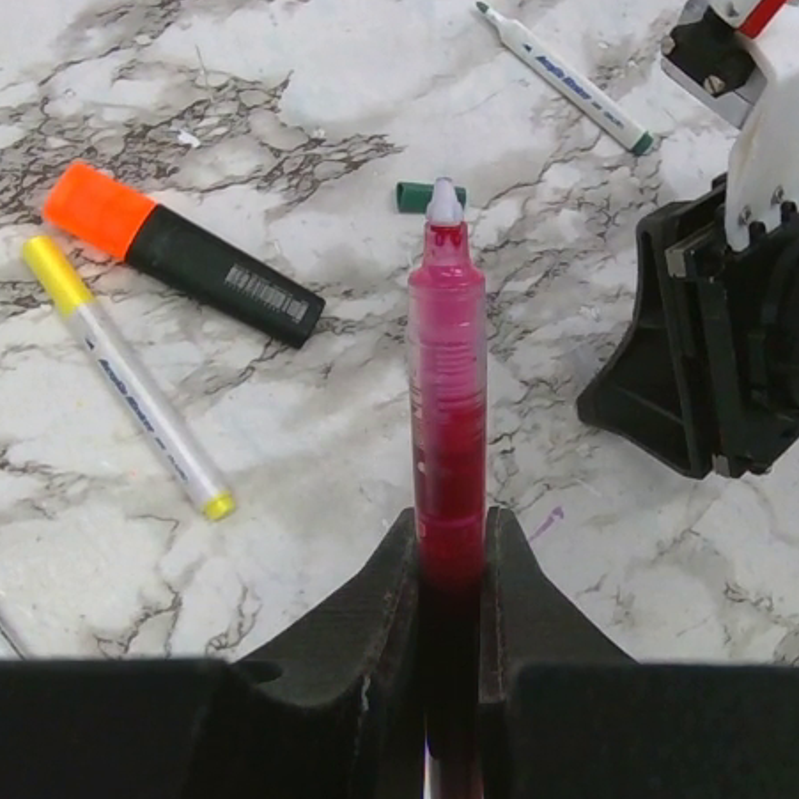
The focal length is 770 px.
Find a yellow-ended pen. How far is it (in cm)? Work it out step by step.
Position in the image: (80, 312)
Edge pixels: (30, 240), (225, 514)
Apparent span = sqrt((225 - 30)**2 + (514 - 240)**2) = 336 px
Actual span ~ 12.3 cm
Distance = focal length * actual span / apparent span = 770 * 12.3 / 336 = 28.2 cm
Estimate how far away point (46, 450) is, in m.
0.274
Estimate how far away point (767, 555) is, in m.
0.380
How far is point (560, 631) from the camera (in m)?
0.087
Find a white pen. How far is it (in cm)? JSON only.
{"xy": [519, 39], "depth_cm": 38.8}
